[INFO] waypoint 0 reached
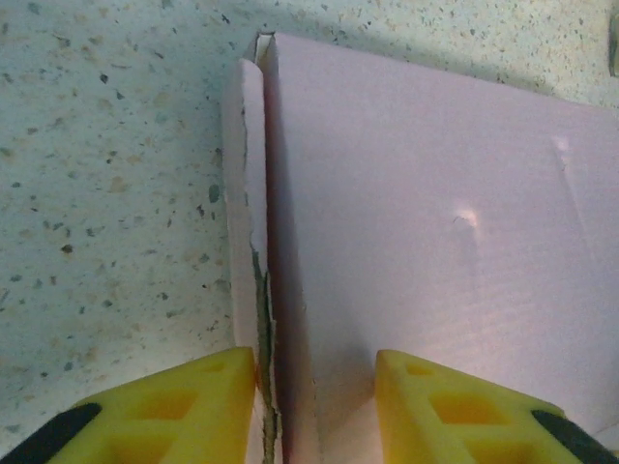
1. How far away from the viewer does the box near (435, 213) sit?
12.0 centimeters
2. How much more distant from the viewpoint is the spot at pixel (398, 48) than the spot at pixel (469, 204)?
2.3 centimeters
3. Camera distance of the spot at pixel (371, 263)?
10.3 centimeters
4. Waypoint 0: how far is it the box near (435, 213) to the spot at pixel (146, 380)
9.3 centimeters
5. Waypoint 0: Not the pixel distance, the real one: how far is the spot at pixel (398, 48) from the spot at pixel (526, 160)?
6.8 centimeters
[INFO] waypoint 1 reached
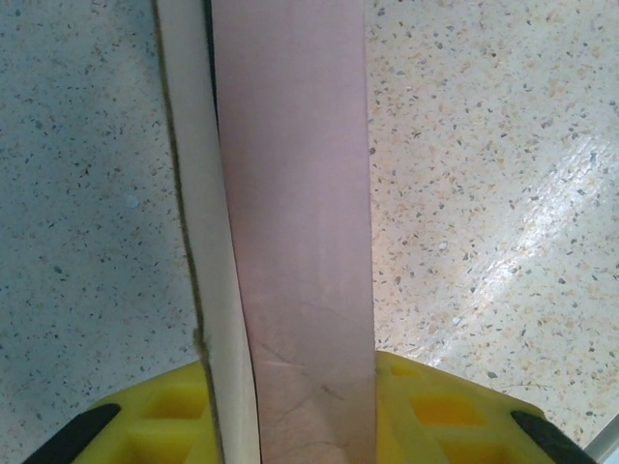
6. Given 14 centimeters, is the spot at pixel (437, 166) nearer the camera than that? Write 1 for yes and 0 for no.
0
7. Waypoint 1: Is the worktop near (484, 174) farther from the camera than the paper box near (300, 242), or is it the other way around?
the worktop
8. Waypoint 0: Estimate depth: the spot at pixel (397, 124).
11.6 centimeters
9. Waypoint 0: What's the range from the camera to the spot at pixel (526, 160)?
14.9 centimeters
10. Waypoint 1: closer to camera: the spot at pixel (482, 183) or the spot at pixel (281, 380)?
the spot at pixel (281, 380)
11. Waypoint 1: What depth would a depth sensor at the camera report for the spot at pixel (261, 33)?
6.1 centimeters
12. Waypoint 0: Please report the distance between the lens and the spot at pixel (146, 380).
7.2 centimeters
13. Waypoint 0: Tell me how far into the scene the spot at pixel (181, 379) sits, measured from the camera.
7.3 centimeters
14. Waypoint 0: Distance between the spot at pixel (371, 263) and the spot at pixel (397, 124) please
4.5 centimeters
